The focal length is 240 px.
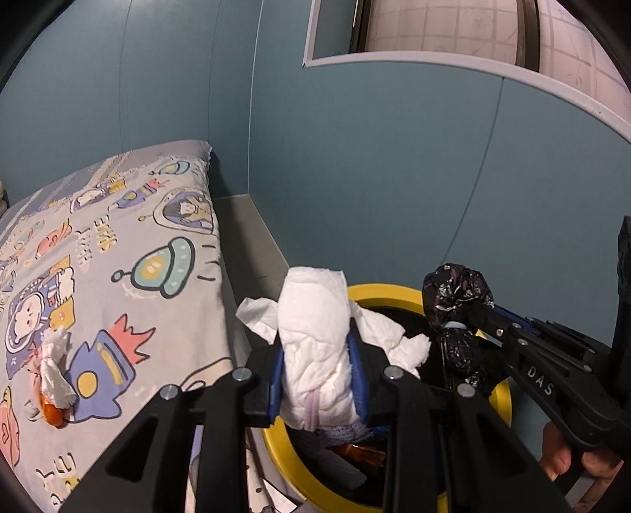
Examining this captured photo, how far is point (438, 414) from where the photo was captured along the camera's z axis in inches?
2.44

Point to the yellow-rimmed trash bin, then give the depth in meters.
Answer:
(387, 292), 0.289 meters

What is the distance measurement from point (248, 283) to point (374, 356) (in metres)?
0.996

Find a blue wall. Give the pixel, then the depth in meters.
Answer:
(394,177), 0.433 meters

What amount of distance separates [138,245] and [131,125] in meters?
1.253

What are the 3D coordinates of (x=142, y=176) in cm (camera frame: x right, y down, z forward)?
(-62.7, -33.2, 66.2)

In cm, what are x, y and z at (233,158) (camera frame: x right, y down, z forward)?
(-55.7, -73.9, 144.9)

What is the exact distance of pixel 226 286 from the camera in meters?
0.387

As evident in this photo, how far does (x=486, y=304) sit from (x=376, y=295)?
0.472 ft

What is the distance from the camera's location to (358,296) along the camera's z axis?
277 millimetres

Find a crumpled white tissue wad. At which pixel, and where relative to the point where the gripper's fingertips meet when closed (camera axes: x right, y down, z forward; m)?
(315, 336), offset (0.000, -0.006, -0.031)

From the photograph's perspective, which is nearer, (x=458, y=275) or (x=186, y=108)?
(x=458, y=275)

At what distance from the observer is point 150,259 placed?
37.2 centimetres

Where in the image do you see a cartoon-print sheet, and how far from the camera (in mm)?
(118,252), 371 mm

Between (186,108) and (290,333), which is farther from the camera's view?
(186,108)

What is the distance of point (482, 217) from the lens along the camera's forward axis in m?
0.288

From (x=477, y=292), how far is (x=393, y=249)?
0.334m

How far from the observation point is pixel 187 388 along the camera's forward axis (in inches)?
8.73

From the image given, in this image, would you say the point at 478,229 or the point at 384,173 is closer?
the point at 478,229

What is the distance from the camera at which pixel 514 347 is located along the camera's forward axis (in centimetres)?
9.2

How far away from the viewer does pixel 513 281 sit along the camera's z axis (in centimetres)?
25.7

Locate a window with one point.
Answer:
(453, 31)
